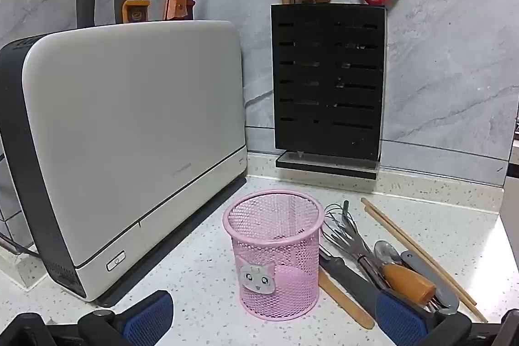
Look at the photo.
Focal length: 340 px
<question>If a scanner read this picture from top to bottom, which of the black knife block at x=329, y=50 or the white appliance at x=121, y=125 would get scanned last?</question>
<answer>the white appliance</answer>
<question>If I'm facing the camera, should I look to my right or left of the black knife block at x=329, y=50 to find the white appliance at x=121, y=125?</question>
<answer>right</answer>
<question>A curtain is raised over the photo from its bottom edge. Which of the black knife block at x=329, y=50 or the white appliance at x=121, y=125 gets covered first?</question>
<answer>the white appliance</answer>
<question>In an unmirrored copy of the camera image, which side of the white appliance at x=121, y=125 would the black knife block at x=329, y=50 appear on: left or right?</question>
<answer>right</answer>
